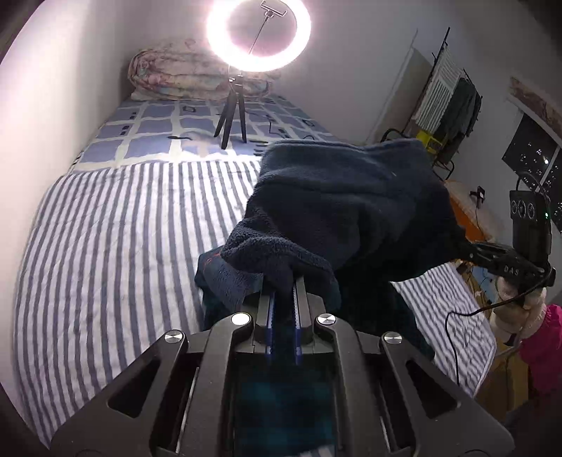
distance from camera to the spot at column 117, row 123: 57.1 cm
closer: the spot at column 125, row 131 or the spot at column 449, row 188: The spot at column 125, row 131
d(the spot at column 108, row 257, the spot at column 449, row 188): 210.2 cm
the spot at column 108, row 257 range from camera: 24.4 cm
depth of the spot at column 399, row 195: 15.8 cm
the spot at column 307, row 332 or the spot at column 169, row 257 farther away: The spot at column 169, row 257
